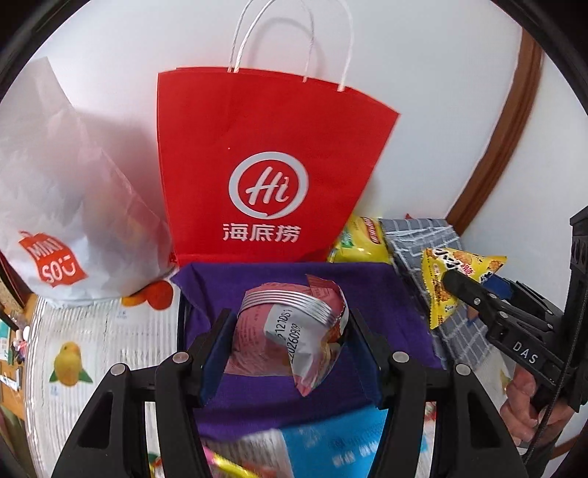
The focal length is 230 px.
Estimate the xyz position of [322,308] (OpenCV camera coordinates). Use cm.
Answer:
(1.4, 2.2, 9.1)

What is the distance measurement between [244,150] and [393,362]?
0.200m

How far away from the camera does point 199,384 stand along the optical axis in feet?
0.202

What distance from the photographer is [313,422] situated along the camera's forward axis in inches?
6.61

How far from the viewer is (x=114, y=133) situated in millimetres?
205

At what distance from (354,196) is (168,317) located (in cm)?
28.2

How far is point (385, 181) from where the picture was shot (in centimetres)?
41.2

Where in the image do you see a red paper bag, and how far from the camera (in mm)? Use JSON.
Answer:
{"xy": [265, 166], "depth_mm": 209}

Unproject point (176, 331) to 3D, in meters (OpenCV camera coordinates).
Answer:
(-0.144, 0.096, 0.250)

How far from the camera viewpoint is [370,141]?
202 millimetres

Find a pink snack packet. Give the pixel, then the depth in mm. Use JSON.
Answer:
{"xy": [294, 338], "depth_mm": 82}

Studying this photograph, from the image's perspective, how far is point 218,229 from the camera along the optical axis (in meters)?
0.259

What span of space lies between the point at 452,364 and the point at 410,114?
0.427 m

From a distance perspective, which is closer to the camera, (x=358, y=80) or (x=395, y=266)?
(x=358, y=80)

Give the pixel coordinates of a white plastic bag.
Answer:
[66, 191]

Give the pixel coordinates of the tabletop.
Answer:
[92, 331]

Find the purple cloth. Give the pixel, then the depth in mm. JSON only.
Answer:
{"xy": [386, 294], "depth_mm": 348}

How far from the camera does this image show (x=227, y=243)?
0.279 m

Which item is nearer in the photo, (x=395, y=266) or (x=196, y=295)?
(x=196, y=295)

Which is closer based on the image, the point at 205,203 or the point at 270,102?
the point at 270,102

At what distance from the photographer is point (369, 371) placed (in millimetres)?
72

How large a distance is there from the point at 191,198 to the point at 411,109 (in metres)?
0.380
